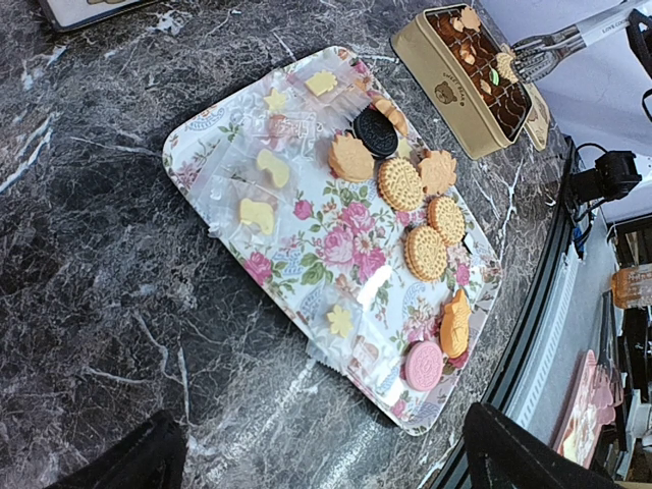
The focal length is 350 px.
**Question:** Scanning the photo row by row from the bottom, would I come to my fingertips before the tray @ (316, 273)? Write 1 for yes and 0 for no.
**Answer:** 1.

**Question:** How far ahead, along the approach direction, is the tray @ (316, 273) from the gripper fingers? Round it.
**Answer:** Around 0.15 m forward.

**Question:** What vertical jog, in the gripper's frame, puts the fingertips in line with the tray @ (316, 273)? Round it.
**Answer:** You'd move 0.03 m down.

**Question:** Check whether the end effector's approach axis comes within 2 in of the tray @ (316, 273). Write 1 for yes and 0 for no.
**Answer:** 1

